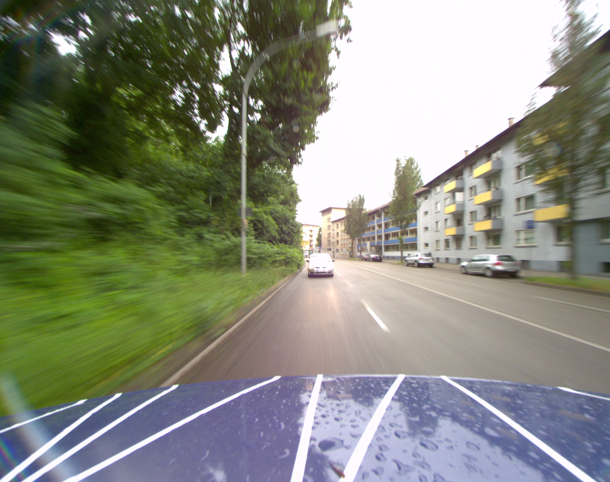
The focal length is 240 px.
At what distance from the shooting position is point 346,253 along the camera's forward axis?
75.9 metres

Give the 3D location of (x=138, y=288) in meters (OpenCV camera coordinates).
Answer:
(-3.98, 1.18, 6.10)

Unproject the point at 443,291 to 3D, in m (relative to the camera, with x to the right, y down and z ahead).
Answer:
(6.20, 2.26, 10.19)

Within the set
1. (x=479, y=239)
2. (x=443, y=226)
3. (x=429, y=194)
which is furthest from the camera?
(x=429, y=194)

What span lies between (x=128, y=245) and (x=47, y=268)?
305 cm

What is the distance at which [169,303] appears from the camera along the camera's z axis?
488cm

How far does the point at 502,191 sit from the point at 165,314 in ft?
88.5

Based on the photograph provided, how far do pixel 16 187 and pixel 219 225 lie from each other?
29.2 ft

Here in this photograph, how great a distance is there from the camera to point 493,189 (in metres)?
22.3

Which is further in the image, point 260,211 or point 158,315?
point 260,211

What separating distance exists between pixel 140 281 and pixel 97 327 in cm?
230

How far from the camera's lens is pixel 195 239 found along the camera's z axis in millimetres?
11322

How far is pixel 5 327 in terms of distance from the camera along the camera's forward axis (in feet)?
12.2

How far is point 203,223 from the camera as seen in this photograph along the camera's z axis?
12504mm

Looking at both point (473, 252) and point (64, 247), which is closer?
point (64, 247)

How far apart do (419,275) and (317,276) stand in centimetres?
888

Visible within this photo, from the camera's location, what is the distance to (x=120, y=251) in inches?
290

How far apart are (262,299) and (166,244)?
4.45 m

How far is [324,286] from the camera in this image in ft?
42.7

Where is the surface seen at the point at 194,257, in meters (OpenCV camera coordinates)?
(-4.27, 0.69, 9.83)

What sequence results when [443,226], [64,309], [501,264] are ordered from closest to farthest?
[64,309] < [501,264] < [443,226]

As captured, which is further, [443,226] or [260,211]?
[443,226]

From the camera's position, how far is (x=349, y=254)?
73.9m
